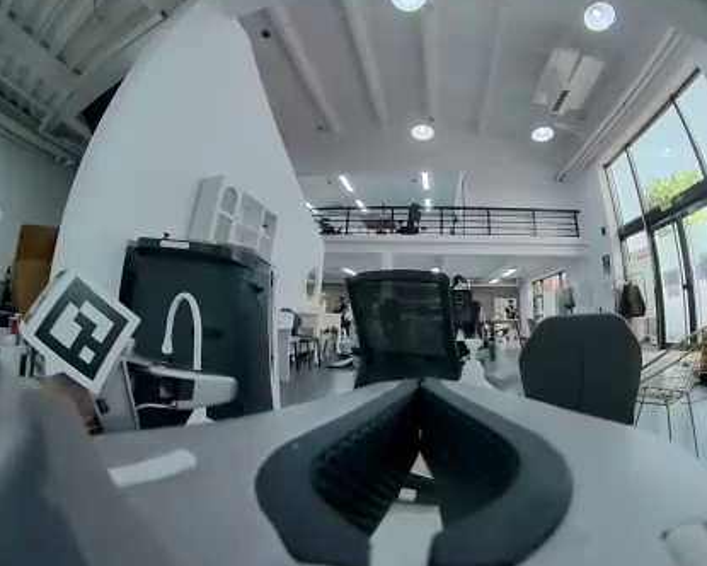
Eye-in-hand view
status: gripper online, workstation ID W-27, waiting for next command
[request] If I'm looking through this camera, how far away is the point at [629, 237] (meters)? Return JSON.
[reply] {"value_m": 3.43}
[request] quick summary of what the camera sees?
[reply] A gripper in the foreground faces a bright, high-ceilinged room with dark chairs, a black bin, a square black-and-white marker and a railed upper level.
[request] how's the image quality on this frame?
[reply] It's brightly lit with wide-angle distortion, and the fine details look a bit soft.
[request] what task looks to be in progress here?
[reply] No clear task is visible; the gripper is empty and just facing the room.
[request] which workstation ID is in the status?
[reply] W-27
